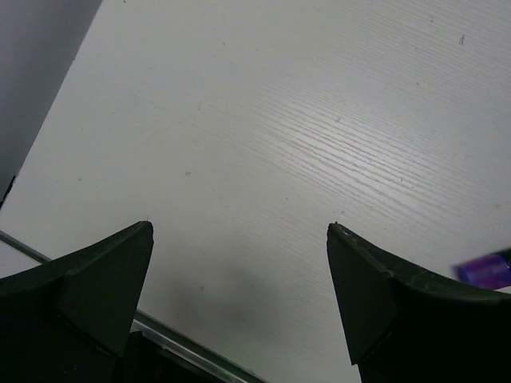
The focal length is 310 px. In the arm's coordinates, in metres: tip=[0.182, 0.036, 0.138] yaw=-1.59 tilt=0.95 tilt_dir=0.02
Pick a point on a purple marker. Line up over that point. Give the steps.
Purple marker: at (487, 272)
Spot straight below the gripper: (253, 222)
Offset right in the image: about 0.188 m
Offset up in the image: about -0.040 m
Image right, in the arm's axes = (cos(yaw), sin(yaw)) = (cos(-1.59), sin(-1.59)) = (-0.019, -1.000)
Image up, in the arm's axes = (-sin(yaw), cos(yaw)) = (1.000, -0.019)
Move = offset right * image right + offset up * image up = 0.188 * (-0.019, -1.000) + (-0.040) * (1.000, -0.019) = (-0.044, -0.187) m
New position = tip + move = (0.182, 0.036) + (-0.044, -0.187) = (0.138, -0.151) m
Distance to move = sqrt((-0.044)^2 + (-0.187)^2) = 0.192 m
Lined up already (within 0.02 m)? 0.192 >= 0.02, so no
